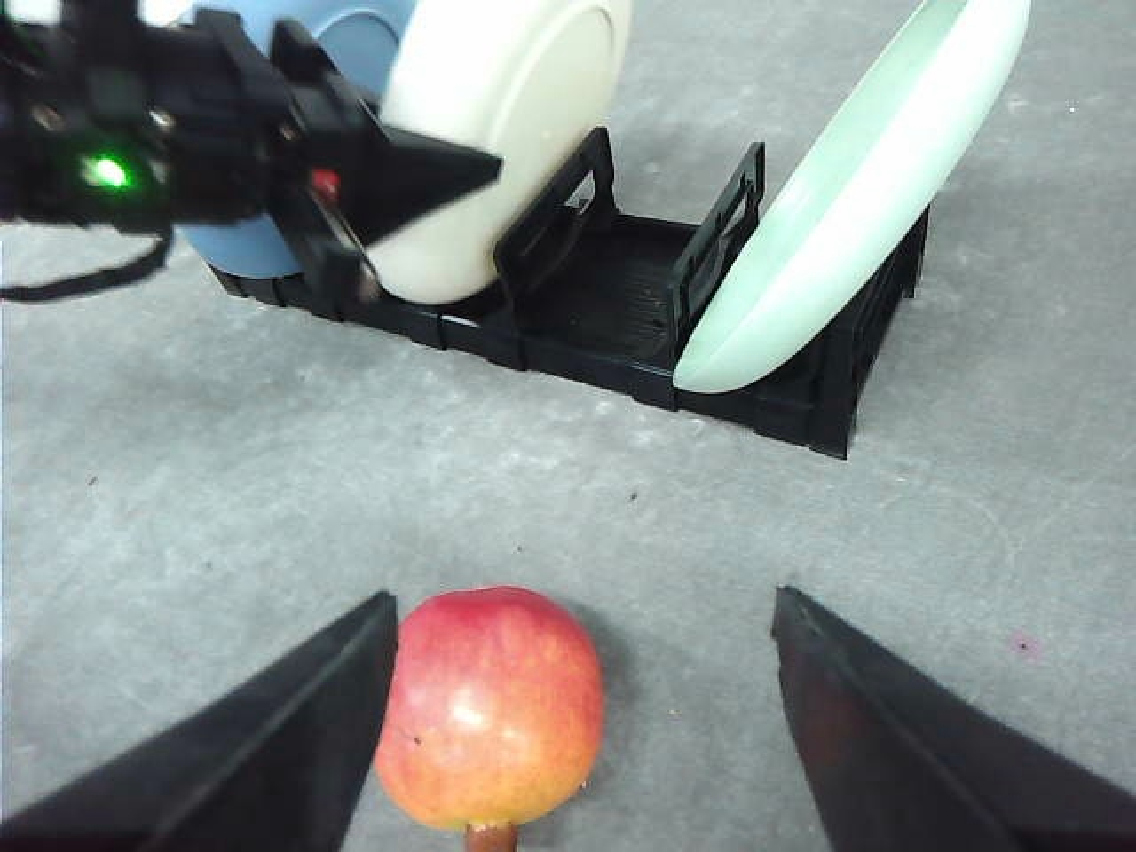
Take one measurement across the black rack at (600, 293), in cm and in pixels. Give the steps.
Real size ≈ 12.9 cm
Edges: (541, 369), (605, 131)
Size in pixels = sqrt((605 - 541)^2 + (369 - 131)^2) = 246 px
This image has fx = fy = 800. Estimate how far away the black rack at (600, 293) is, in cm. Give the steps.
Distance = focal length * real size / size in pixels = 800 * 12.9 / 246 = 42.0 cm
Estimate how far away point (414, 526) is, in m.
0.371
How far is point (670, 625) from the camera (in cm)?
31.5
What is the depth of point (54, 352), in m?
0.517
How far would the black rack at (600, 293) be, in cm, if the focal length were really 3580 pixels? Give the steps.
Distance = focal length * real size / size in pixels = 3580 * 12.9 / 246 = 187.7 cm
